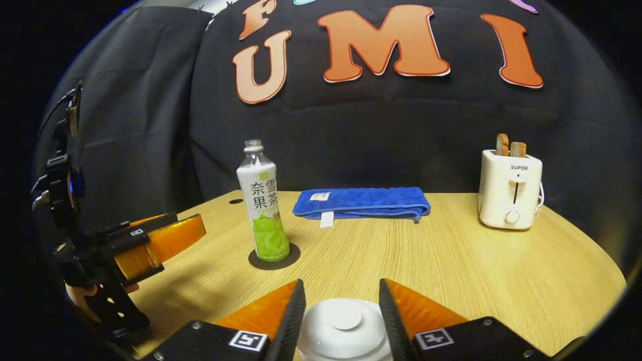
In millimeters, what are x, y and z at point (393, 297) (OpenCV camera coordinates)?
(44, 82, 107)

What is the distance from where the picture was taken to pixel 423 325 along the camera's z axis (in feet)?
0.226

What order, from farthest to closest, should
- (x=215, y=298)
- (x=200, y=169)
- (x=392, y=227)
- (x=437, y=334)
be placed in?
1. (x=200, y=169)
2. (x=392, y=227)
3. (x=215, y=298)
4. (x=437, y=334)

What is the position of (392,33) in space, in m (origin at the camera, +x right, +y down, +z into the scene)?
(0.213, -0.539, 0.490)

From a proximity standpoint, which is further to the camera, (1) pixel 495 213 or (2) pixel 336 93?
(2) pixel 336 93

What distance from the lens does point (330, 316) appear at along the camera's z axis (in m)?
0.129

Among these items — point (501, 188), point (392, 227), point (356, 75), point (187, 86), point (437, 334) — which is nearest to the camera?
point (437, 334)

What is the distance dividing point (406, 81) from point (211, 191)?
101.0 centimetres

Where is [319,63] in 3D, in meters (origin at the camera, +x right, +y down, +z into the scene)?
(-0.013, -0.458, 0.630)

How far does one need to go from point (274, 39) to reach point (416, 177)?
0.820 metres

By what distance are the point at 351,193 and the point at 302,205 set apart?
15.5 centimetres

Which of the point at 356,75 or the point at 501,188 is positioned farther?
the point at 356,75

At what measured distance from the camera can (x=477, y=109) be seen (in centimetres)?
45.9

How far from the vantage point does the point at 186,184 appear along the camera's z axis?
0.841 meters

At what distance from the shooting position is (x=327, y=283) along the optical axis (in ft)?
0.893

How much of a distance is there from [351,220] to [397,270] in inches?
9.44

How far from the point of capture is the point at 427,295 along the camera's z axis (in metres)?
0.210

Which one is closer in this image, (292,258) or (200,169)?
(292,258)

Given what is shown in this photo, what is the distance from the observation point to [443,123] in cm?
52.6

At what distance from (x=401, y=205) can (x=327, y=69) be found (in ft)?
1.792

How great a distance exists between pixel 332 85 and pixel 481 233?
644 mm

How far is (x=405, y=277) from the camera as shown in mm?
261

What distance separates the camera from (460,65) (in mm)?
433
